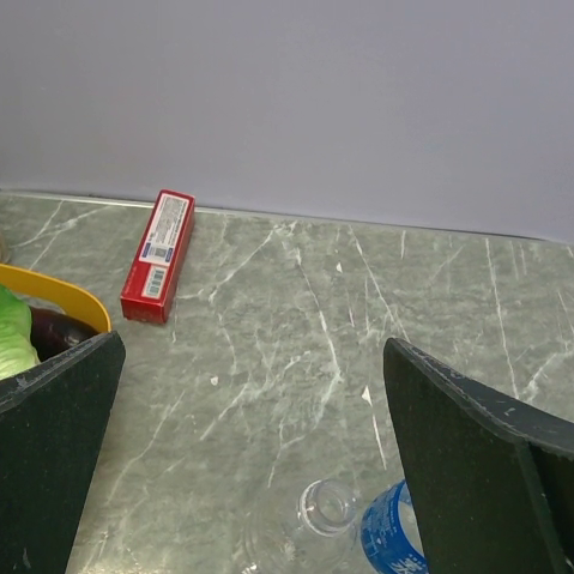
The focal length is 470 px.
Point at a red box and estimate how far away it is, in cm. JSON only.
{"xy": [149, 288], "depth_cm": 53.0}
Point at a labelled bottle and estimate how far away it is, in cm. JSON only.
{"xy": [312, 530], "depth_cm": 25.9}
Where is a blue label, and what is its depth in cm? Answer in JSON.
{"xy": [388, 550], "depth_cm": 32.5}
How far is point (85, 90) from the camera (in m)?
0.55
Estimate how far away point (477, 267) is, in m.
0.72
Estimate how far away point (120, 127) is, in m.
0.59
